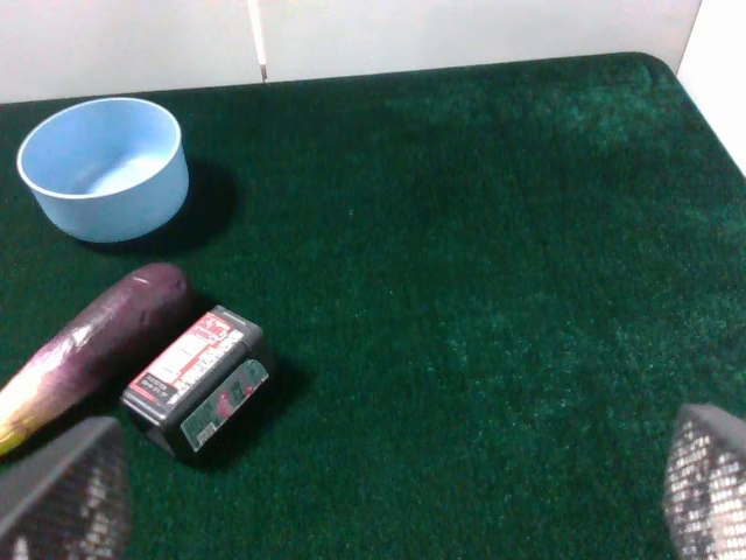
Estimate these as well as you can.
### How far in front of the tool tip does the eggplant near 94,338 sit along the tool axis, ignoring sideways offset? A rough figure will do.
11 inches

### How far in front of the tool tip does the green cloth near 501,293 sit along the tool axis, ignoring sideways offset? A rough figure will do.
13 inches

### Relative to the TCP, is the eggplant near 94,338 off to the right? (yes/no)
no

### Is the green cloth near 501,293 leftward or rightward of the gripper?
right

